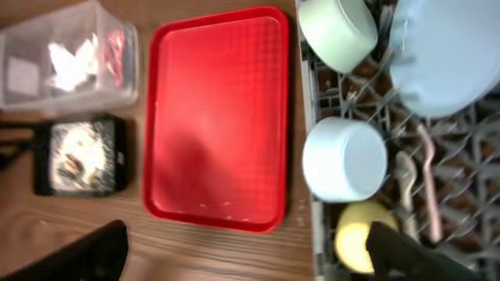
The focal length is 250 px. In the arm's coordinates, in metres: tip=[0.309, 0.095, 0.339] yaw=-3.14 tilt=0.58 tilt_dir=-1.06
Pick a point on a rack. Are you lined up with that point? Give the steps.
Rack: pixel (469, 194)
Where the gripper would land: (305, 179)
Offset right in the picture ≈ 0.210 m
Offset up in the picture ≈ -0.019 m
Picture right, in the arm's axes = (cos(yaw), sin(yaw)) = (cos(-3.14), sin(-3.14)) = (-1.000, -0.002)
Picture up, in the arm's axes = (-sin(yaw), cos(yaw)) = (0.002, -1.000)
Move = offset right × picture right + offset up × picture up = 0.210 × (-1.000, -0.002) + (-0.019) × (0.002, -1.000) = (-0.210, 0.019) m
New position = tip + move = (0.309, 0.095) + (-0.210, 0.019) = (0.099, 0.114) m
Length of the move = √((-0.210)² + 0.019²) = 0.211 m
Lined up (within 0.02 m)? 0.211 ≥ 0.02, so no
